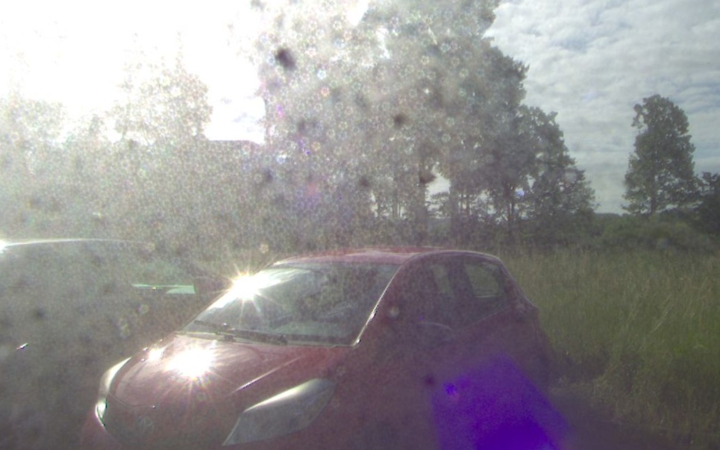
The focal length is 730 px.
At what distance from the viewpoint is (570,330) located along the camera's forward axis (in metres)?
8.30

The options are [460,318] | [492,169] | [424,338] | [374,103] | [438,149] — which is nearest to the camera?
[424,338]

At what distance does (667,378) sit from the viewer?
6.54m

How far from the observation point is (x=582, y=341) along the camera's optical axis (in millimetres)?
7450

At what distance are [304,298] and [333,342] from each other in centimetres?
194

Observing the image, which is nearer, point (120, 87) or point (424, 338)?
point (424, 338)

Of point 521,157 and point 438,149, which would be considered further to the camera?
point 438,149

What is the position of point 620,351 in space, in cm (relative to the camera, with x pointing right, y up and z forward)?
(244, -114, 680)

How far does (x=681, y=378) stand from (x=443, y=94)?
53.4 metres

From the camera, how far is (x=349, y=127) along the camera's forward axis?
6816 cm

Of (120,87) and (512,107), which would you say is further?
(120,87)

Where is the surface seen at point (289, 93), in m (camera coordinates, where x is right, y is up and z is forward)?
(-4.95, 8.91, 52.00)

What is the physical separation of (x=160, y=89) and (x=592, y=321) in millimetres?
67143

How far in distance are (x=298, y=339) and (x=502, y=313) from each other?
6.38 feet

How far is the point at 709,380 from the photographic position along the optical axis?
6030 millimetres

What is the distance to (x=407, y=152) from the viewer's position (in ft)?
203

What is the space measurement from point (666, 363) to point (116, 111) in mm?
71345

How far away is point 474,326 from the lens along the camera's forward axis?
4.88 metres

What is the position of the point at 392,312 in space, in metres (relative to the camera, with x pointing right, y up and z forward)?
(0.18, -0.48, 4.16)

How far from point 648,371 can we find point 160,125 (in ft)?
238

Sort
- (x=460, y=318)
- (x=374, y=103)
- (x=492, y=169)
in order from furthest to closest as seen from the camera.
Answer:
1. (x=374, y=103)
2. (x=492, y=169)
3. (x=460, y=318)

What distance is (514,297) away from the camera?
18.7 ft

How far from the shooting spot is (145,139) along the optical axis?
73328mm
